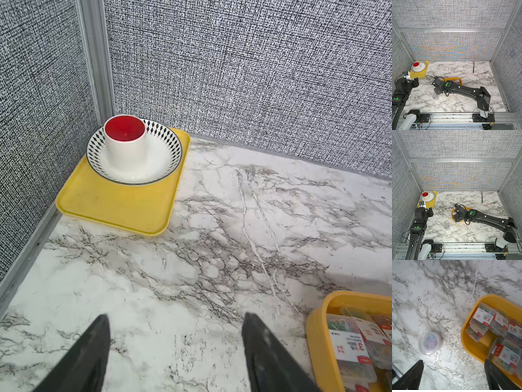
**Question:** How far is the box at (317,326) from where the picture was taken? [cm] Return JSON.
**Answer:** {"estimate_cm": 30.2}

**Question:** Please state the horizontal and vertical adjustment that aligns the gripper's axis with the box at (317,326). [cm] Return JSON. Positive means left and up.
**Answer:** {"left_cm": -19.9, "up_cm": -19.4}

